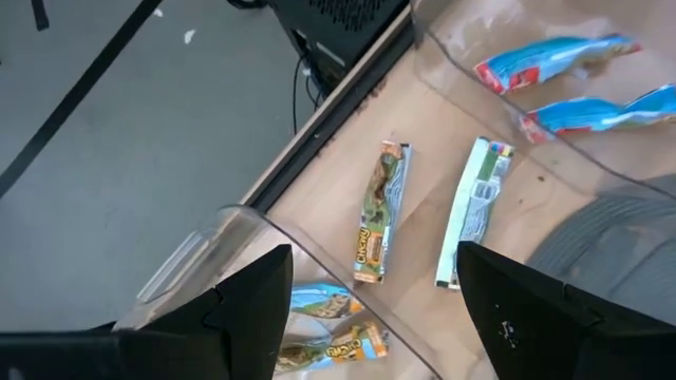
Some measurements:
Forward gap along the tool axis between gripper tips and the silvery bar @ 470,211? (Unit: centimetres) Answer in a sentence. Measured along the approach axis, the fingertips are short of the silvery bar @ 470,211 by 19.5 centimetres.
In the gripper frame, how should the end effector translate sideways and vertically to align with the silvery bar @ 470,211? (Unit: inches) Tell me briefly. Go 4.3 inches right and 2.7 inches down.
